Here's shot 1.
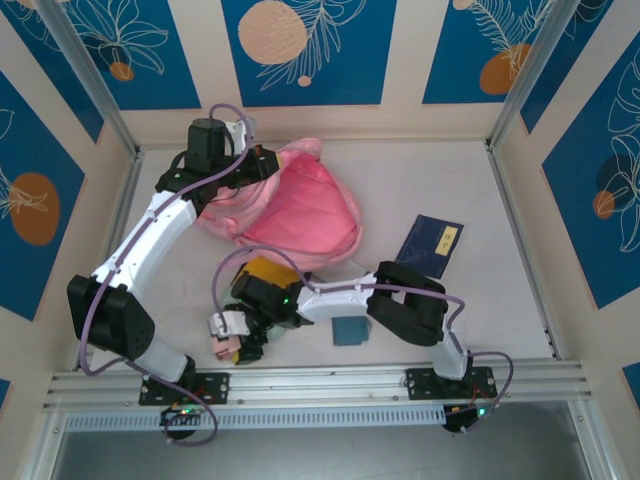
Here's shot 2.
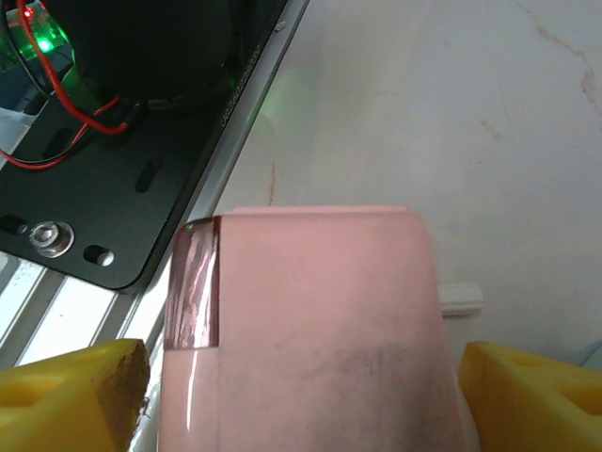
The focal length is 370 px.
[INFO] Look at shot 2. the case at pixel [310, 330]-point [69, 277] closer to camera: case at pixel [310, 330]
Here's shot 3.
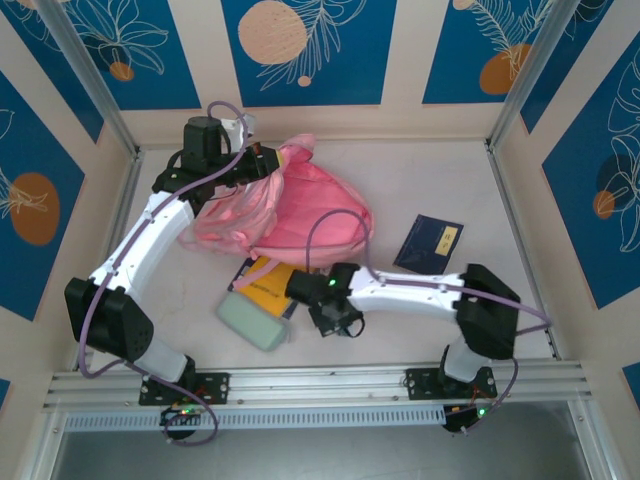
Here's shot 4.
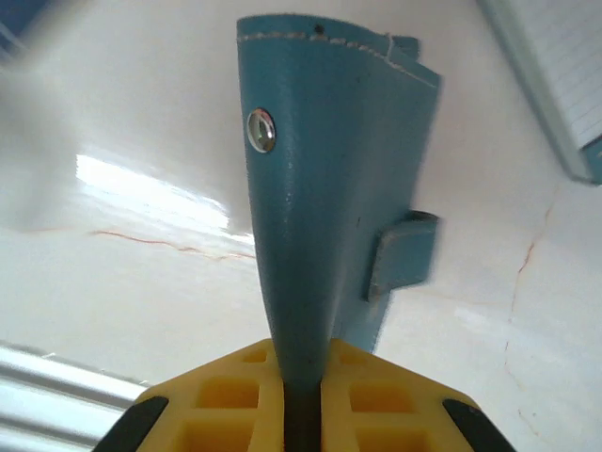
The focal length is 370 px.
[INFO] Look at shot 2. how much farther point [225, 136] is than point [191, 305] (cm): 8
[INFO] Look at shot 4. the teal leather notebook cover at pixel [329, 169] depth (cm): 6
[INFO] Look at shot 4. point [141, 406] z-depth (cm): 6
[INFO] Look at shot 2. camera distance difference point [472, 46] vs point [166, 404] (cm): 11
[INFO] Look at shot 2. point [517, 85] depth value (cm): 17
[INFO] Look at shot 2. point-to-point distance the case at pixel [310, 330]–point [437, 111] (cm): 13
